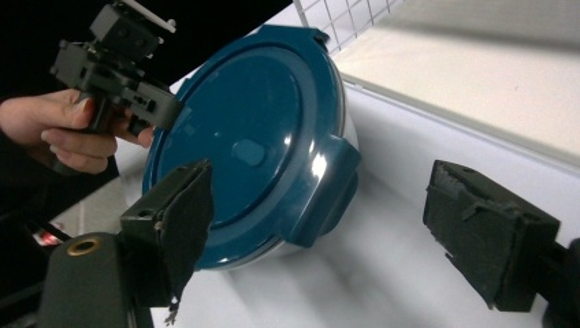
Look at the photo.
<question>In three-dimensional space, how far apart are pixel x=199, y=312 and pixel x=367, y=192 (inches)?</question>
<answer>I'd say 5.4 inches.</answer>
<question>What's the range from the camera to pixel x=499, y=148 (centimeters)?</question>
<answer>I'd estimate 18.8 centimeters.</answer>
